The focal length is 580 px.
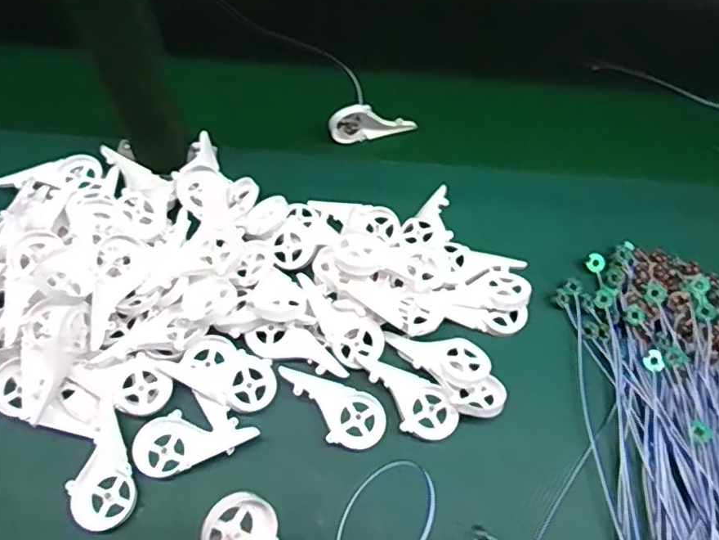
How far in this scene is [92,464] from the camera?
0.436m

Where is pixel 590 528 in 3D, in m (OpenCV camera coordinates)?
(0.175, 0.196, 0.452)

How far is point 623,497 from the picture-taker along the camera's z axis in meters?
0.466

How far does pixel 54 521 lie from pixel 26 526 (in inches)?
0.81

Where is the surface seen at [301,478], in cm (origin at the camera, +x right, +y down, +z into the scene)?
(-4.5, 16.2, 45.4)

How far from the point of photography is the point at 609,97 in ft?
2.181

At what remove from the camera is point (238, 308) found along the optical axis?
0.491 m

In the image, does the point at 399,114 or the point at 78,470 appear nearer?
the point at 78,470

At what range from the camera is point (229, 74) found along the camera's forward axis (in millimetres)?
657

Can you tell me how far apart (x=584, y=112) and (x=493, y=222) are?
0.181 meters

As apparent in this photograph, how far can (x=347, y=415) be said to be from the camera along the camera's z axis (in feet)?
1.579

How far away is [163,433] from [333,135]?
1.116 feet

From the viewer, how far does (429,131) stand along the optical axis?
2.081 ft

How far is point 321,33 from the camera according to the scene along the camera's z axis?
164.0cm

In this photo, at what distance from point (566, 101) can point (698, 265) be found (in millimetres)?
222

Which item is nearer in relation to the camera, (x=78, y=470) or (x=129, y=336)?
(x=78, y=470)

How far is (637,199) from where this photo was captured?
23.28 inches

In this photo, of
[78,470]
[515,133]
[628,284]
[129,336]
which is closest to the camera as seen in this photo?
[78,470]

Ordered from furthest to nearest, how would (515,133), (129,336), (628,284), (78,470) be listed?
(515,133) > (628,284) > (129,336) > (78,470)

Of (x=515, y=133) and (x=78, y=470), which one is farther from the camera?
(x=515, y=133)

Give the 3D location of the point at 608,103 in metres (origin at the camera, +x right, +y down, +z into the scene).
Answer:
(0.279, -0.187, 0.657)

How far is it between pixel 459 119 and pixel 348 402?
0.334m

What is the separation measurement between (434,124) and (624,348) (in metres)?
0.298
